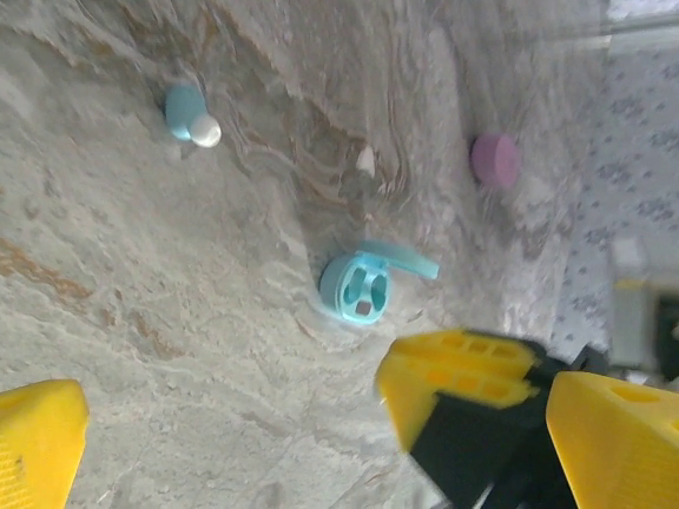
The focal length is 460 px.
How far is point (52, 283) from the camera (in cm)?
16.6
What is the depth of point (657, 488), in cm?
6.5
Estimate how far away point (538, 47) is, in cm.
50.7
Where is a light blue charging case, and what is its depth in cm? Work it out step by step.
Position in the image: (355, 282)
Edges: (329, 309), (410, 249)
Span in the image = √((410 − 329)² + (309 − 249)²) = 101 px
Physical span ≈ 6.0 cm
Distance = focal length × physical span ÷ span in the image = 460 × 6.0 ÷ 101 = 27.3 cm
